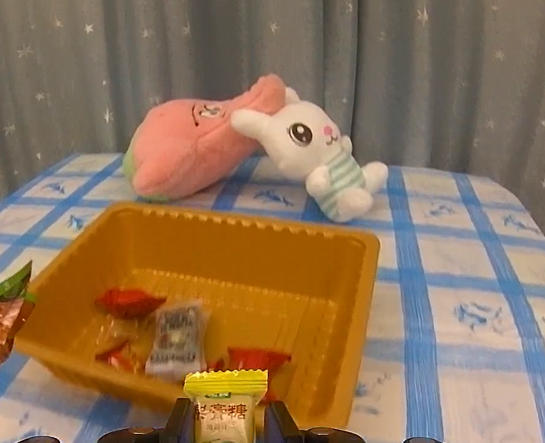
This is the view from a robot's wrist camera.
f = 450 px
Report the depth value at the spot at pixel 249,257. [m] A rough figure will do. Depth: 0.42 meters.
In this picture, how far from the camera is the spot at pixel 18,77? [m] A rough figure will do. Estimated at 0.80 meters.
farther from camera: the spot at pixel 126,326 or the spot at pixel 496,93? Probably the spot at pixel 496,93.
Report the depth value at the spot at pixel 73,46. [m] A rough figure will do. I'd say 0.76 meters.
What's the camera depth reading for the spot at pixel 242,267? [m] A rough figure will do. It's 0.43 meters away.
